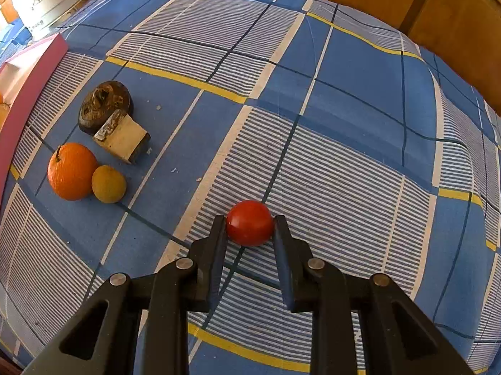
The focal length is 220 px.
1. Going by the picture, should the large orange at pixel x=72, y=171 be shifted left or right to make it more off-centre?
left
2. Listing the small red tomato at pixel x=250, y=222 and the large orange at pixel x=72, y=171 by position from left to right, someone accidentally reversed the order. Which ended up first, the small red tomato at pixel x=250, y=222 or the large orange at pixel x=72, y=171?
the small red tomato
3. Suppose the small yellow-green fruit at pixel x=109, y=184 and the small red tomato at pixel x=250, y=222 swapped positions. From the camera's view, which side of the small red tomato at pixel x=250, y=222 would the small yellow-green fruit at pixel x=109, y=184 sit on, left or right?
right
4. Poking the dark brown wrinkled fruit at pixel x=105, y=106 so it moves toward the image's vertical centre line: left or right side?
left
